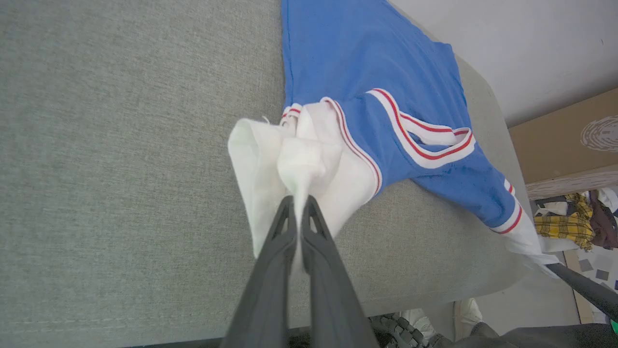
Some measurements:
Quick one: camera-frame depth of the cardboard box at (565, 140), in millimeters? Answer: 776 millimeters
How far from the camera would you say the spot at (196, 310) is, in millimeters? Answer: 152 millimeters
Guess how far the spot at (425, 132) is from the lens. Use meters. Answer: 0.280 meters
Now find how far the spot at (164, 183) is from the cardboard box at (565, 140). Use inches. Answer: 45.6 inches
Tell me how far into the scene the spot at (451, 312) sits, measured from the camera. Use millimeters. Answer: 755 millimeters
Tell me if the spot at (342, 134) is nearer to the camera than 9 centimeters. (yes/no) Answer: no
